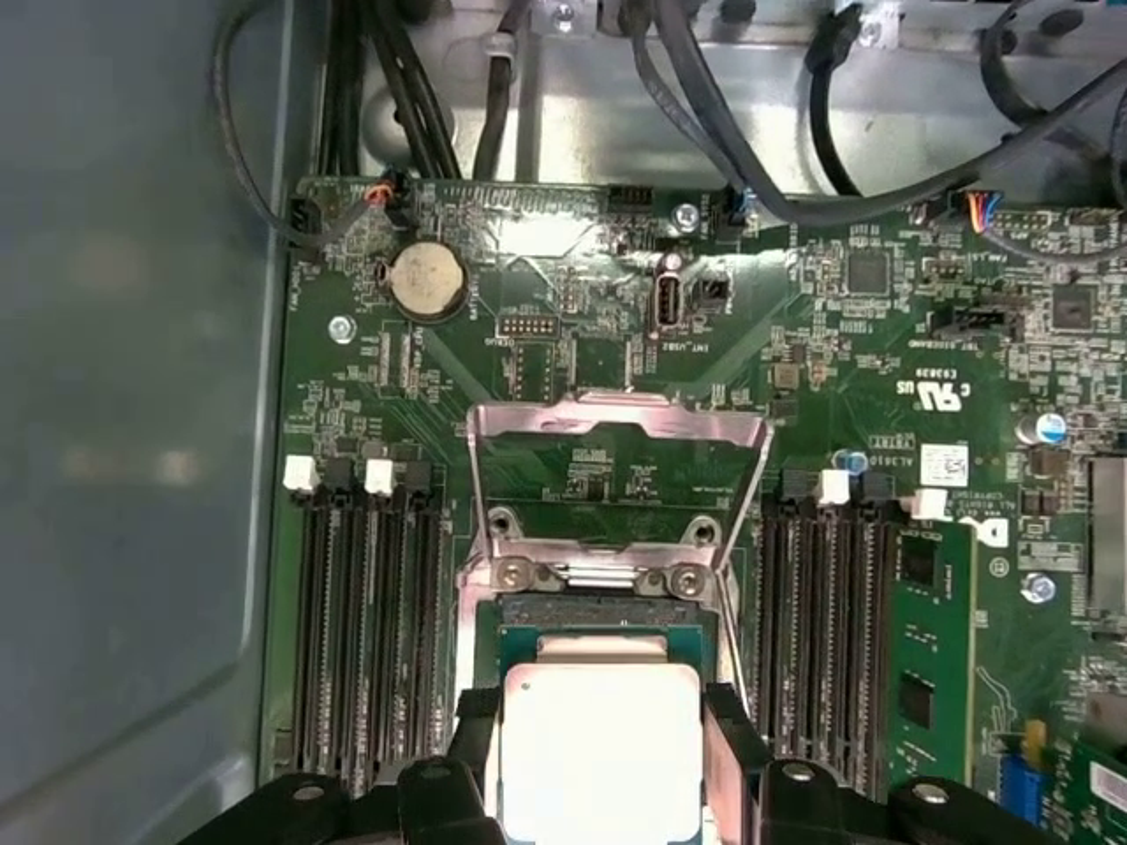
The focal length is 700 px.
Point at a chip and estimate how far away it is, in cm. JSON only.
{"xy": [867, 268], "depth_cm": 19.5}
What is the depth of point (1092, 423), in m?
0.19
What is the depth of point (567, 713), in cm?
14.6
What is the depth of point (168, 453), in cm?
14.5
